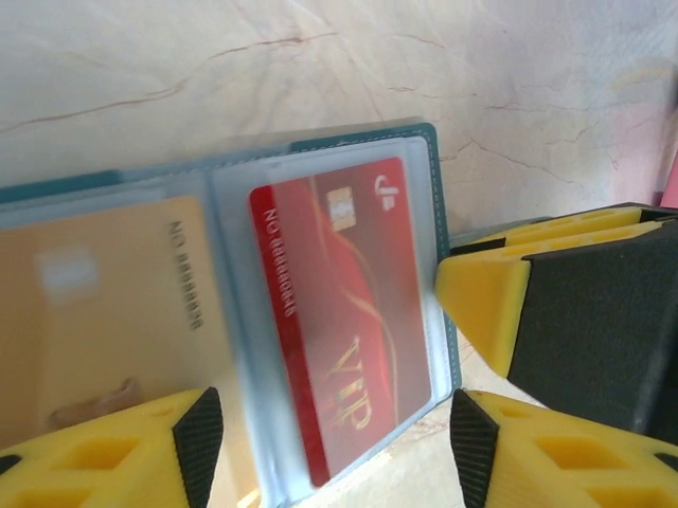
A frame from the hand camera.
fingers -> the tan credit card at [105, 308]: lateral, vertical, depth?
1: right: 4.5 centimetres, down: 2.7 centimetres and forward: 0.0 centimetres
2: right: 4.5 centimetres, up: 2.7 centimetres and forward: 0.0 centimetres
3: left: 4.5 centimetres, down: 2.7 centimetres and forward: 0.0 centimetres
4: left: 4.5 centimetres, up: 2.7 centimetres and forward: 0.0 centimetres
4
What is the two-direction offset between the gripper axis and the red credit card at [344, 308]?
Right: 0.3 centimetres and up: 0.8 centimetres.
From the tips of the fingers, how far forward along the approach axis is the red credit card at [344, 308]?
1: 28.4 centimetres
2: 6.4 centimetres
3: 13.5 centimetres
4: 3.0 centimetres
4
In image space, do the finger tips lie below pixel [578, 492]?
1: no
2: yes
1
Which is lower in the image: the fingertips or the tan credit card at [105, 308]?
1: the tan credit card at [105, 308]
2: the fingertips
2
